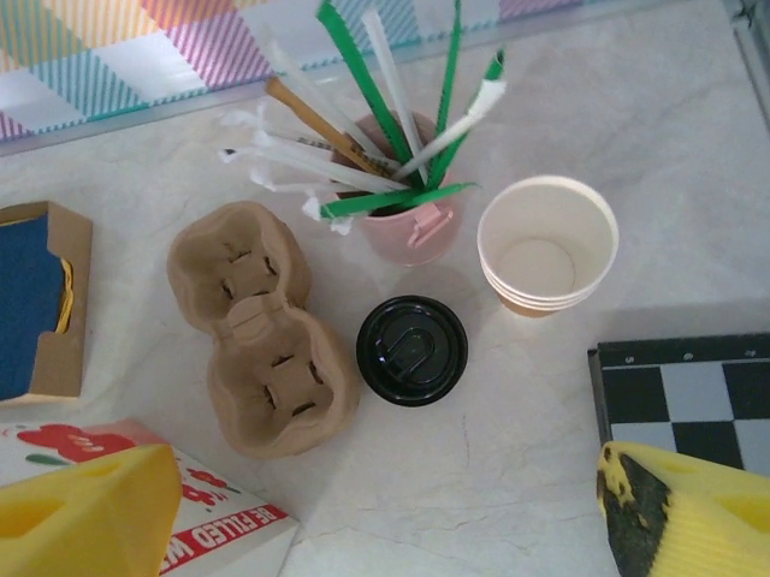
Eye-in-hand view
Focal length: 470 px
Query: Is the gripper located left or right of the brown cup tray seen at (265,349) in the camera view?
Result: right
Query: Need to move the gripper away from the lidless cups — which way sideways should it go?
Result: left
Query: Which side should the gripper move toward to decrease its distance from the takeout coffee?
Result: right
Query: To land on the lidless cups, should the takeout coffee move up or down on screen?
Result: up
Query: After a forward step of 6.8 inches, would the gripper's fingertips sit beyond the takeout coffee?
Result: nope
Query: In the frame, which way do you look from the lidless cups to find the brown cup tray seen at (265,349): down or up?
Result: down
